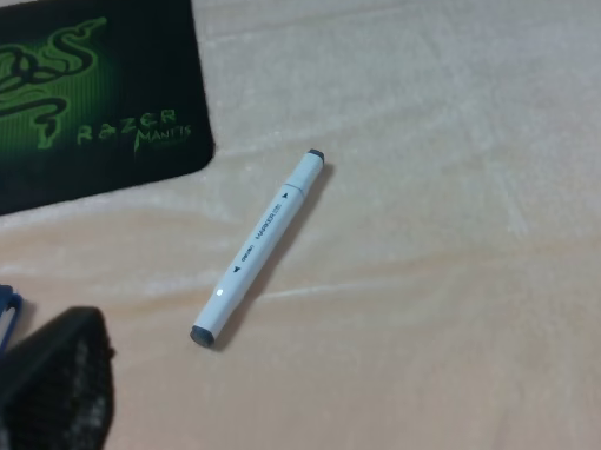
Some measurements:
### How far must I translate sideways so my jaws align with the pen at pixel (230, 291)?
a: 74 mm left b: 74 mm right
a

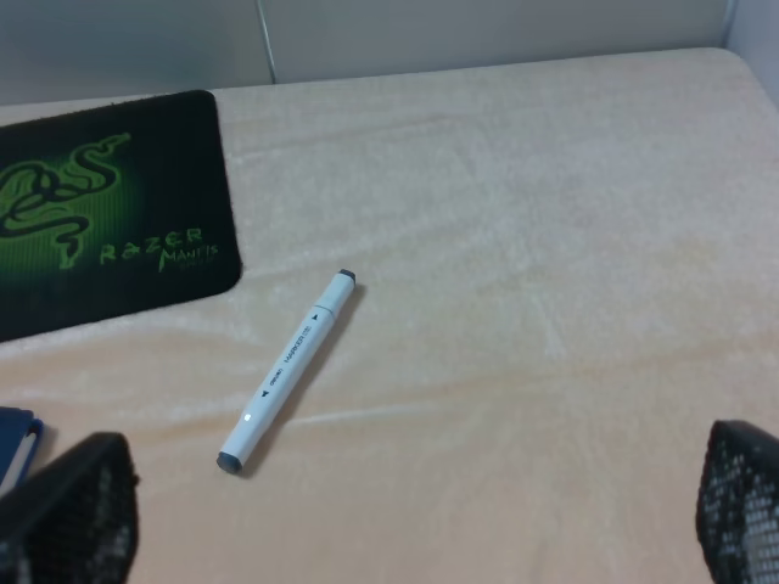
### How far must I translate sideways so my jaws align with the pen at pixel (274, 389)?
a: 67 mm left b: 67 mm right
a

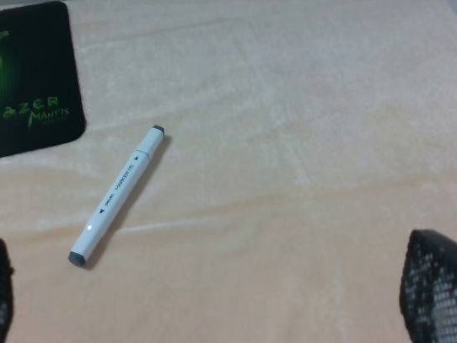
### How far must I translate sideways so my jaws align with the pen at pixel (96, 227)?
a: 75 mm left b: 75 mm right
a

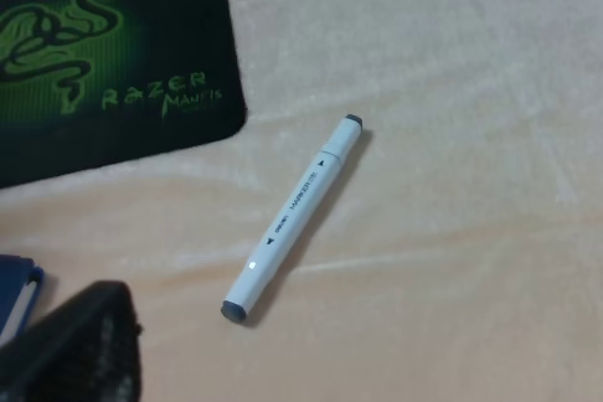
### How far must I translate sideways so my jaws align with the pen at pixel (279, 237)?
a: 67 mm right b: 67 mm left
b

